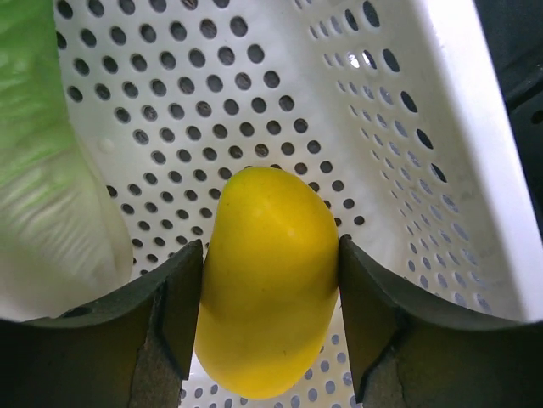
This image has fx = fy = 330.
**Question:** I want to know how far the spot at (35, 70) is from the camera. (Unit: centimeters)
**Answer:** 9.2cm

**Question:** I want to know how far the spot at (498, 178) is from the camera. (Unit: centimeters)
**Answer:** 7.3cm

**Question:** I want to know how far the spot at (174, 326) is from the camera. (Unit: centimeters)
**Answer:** 10.4cm

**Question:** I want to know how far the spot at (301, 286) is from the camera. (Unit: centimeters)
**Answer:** 12.9cm

